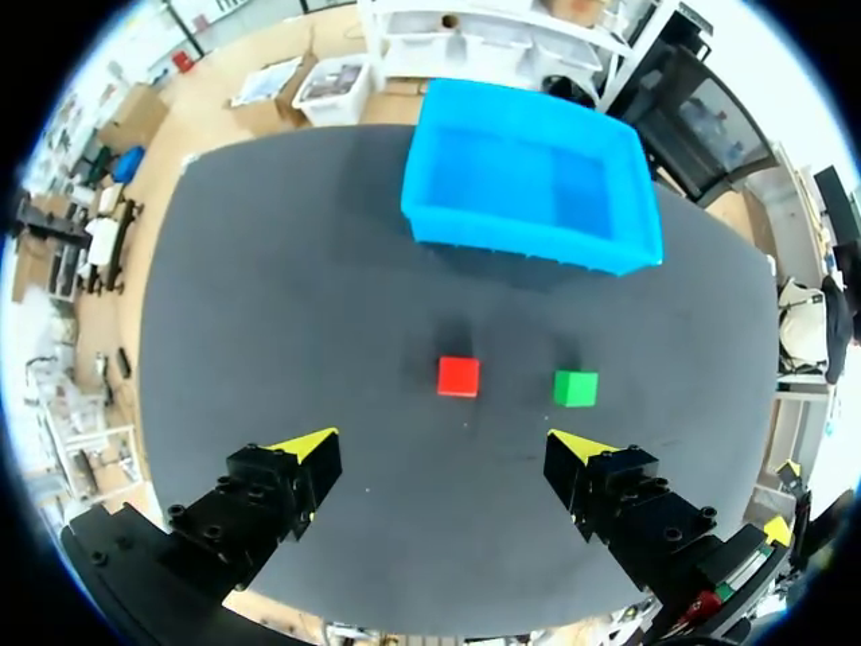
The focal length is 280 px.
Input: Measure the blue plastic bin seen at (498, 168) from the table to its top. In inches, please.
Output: It's 2.7 inches tall.
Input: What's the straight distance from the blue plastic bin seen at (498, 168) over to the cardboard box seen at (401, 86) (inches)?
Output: Around 50.2 inches.
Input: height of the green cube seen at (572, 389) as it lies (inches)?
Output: It's 1.1 inches tall.
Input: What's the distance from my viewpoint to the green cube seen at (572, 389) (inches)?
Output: It's 8.8 inches away.
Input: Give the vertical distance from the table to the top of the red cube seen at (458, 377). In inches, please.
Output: It reaches 1.1 inches.
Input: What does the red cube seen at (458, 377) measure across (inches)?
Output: Roughly 1.2 inches.
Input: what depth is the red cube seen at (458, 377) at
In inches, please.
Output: The depth is 8.7 inches.
